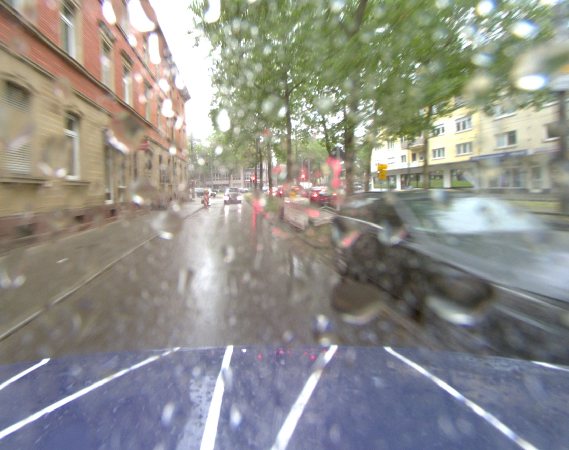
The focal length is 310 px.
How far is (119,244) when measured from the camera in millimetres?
8352

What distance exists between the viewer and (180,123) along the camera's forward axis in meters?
28.3

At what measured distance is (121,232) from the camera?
33.3 feet

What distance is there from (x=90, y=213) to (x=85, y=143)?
7.88 feet

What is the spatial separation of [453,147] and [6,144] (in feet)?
134

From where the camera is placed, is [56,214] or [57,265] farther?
[56,214]

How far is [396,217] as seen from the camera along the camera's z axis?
4.10 m

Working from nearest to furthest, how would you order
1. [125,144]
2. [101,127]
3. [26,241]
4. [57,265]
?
[57,265] < [26,241] < [101,127] < [125,144]

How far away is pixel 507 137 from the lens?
3113 cm

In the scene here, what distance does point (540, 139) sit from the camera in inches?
1109

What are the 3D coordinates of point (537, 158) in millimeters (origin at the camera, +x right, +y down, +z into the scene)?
(20110, -5609, 28687)

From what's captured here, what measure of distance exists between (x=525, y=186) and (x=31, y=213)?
35.2 metres

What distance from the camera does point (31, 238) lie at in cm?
663

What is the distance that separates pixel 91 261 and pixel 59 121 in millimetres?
4510

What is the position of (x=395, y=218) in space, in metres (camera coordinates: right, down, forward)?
(1.35, -0.10, 4.20)

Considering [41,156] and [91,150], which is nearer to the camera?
[41,156]

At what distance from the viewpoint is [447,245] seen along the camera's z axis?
4.58m

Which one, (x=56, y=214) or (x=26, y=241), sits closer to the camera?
(x=26, y=241)

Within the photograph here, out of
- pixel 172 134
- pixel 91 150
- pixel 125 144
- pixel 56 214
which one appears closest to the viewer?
pixel 56 214

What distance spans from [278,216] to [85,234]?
1012 cm

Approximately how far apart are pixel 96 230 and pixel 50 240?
281 cm

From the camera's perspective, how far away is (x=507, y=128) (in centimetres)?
3087

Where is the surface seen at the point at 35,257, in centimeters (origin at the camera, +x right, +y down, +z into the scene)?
(-576, 78, 630)
